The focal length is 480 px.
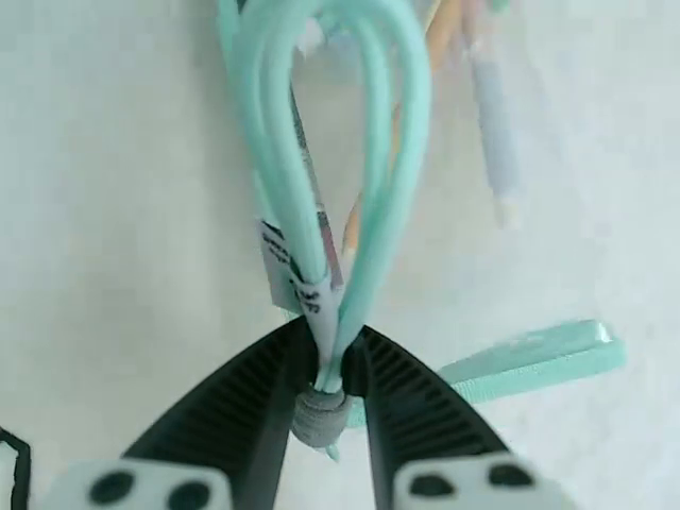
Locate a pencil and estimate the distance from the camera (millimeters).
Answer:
(441, 32), 227 millimeters

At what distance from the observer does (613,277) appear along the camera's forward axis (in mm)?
253

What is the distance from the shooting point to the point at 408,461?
84mm

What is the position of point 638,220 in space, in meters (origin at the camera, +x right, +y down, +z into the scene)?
(0.147, -0.018, 0.248)

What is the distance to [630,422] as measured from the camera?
268 mm

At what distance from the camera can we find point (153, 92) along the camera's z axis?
22.5cm

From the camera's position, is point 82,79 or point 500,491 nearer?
point 500,491

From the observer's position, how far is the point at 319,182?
0.238 m

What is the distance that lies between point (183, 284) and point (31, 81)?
0.382 ft

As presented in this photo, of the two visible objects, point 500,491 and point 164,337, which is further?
point 164,337

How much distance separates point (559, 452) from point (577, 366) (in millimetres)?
51

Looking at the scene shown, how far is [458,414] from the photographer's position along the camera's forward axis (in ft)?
0.308

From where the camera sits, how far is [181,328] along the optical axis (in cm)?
24.6

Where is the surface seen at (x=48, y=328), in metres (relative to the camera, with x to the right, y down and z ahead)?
(-0.153, 0.037, 0.243)

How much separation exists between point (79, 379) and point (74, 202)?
91mm

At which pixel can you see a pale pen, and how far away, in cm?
(496, 139), 23.6 cm

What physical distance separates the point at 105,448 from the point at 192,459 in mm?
211

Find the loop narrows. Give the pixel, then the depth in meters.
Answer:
[327, 342], 0.123 meters

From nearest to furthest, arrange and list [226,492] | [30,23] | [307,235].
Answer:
[226,492] → [307,235] → [30,23]

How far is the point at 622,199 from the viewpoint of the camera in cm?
24.5
